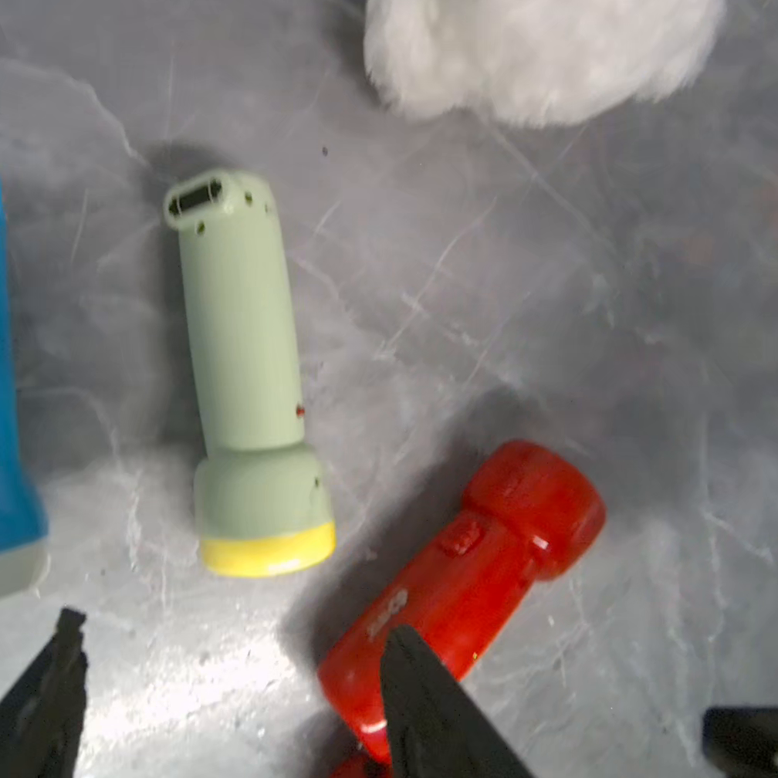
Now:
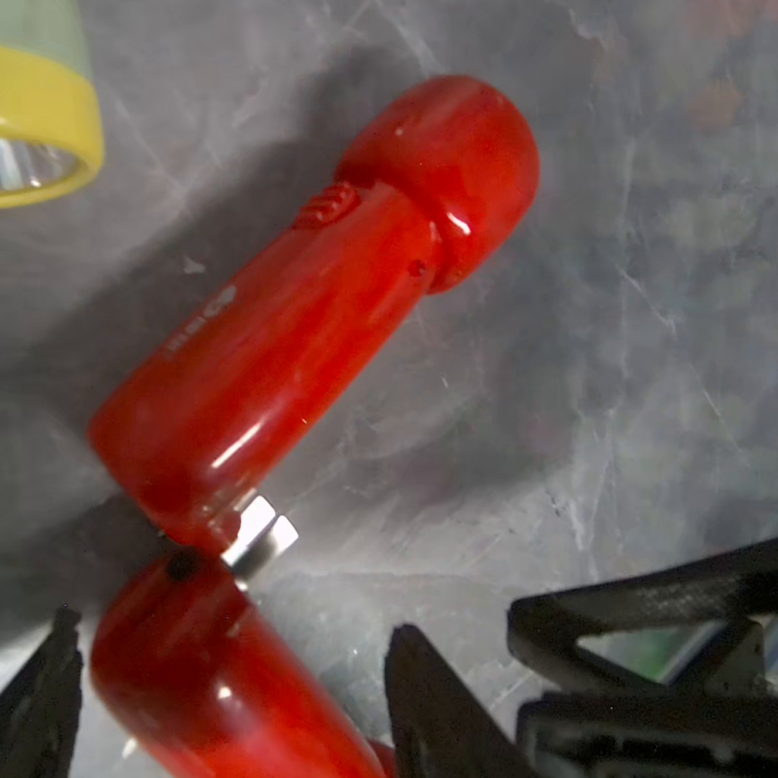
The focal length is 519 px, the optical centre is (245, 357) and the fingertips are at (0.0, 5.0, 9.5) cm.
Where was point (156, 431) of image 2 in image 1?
[363, 687]
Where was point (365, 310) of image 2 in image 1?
[490, 610]
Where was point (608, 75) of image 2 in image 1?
[675, 365]
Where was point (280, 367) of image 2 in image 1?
[439, 647]
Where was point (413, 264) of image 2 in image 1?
[519, 579]
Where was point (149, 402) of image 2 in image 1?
[356, 669]
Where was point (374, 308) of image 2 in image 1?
[496, 608]
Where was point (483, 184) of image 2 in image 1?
[560, 522]
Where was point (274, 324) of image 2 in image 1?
[432, 622]
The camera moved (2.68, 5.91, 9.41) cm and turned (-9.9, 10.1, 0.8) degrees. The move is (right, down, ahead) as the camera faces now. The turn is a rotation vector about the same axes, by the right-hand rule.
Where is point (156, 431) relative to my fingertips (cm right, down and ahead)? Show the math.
In image 1: (363, 687)
Lens distortion: small, but non-square pixels can throw off triangulation
Depth by eye ~ 10.3 cm
Right of the camera = (x - centre x) * depth / focal length = (156 - 245) * 10.3 / 519 = -1.8 cm
Down from the camera = (y - centre y) * depth / focal length = (431 - 357) * 10.3 / 519 = 1.5 cm
From the fingertips = (right, down, depth) - fingertips = (-1.8, 1.5, 10.3) - (0.0, 5.0, 9.5) = (-1.8, -3.5, 0.8) cm
Between the fingers? no
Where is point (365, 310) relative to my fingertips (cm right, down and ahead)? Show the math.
In image 1: (490, 610)
Lens distortion: small, but non-square pixels can throw off triangulation
Depth by eye ~ 11.4 cm
Right of the camera = (x - centre x) * depth / focal length = (365 - 245) * 11.4 / 519 = 2.6 cm
Down from the camera = (y - centre y) * depth / focal length = (310 - 357) * 11.4 / 519 = -1.0 cm
From the fingertips = (right, down, depth) - fingertips = (2.6, -1.0, 11.4) - (0.0, 5.0, 9.5) = (2.6, -6.0, 1.9) cm
Between the fingers? no
